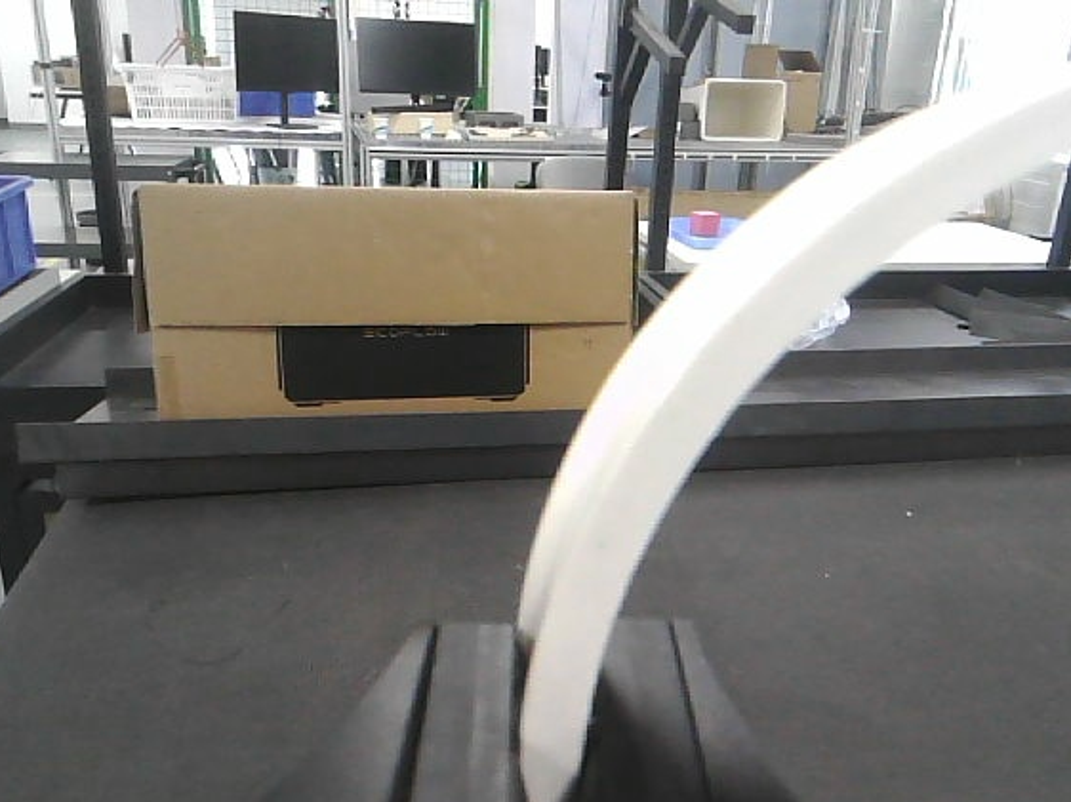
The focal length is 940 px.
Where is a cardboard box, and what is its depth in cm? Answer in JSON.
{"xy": [296, 300], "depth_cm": 85.5}
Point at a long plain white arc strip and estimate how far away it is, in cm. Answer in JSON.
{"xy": [843, 220], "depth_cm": 8.4}
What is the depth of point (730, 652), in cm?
68.6
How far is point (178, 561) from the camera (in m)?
0.78
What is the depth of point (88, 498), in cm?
87.8
